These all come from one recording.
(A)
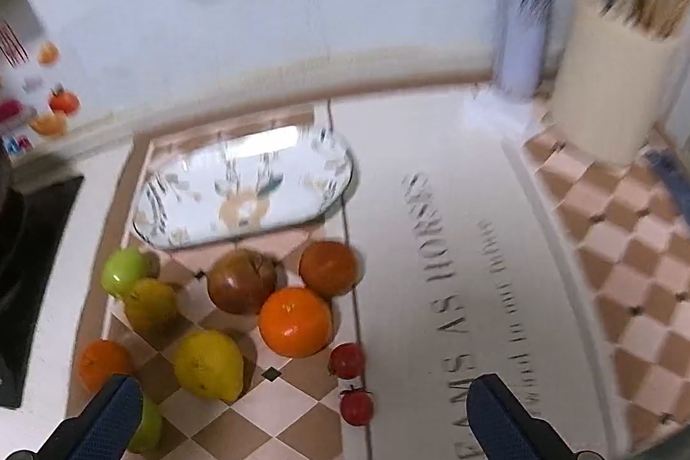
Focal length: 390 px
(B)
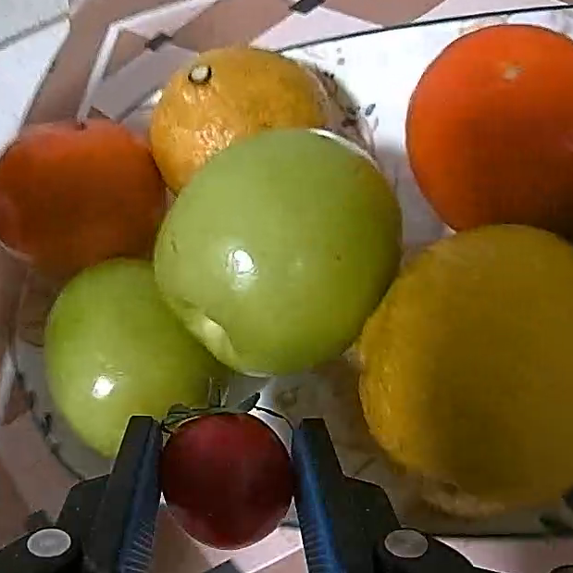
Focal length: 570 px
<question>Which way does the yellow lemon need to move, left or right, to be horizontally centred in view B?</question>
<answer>Left.</answer>
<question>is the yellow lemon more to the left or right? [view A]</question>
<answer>Left.</answer>
